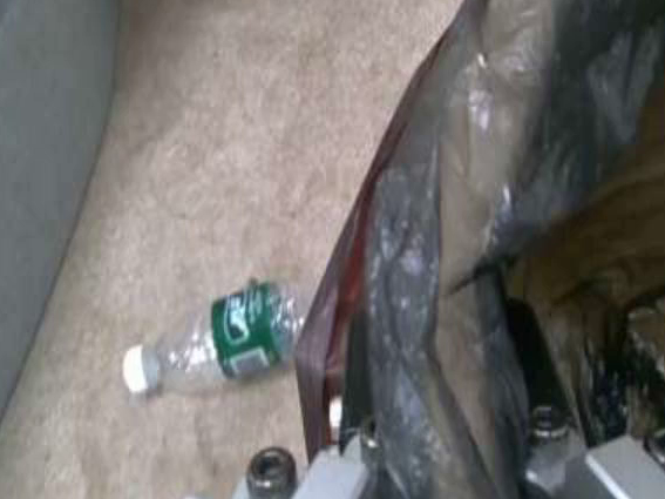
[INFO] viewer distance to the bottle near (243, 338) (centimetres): 54.3
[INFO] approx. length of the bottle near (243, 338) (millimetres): 185
